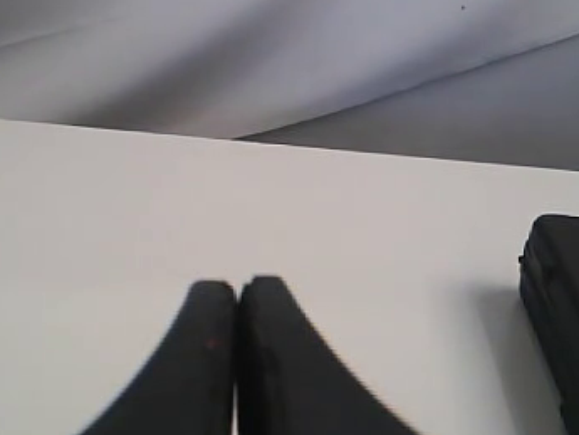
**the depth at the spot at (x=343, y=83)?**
I'd estimate 91.9 cm.

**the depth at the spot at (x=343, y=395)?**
I'd estimate 8.6 cm.

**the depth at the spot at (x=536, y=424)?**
I'd estimate 42.8 cm.

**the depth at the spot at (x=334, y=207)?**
I'd estimate 61.5 cm.

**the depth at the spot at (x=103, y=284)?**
I'd estimate 50.3 cm.

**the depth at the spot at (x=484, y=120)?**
I'd estimate 93.7 cm.

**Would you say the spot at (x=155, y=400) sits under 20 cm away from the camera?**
Yep

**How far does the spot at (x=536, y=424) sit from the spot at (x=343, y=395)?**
I'd say 37.0 cm.

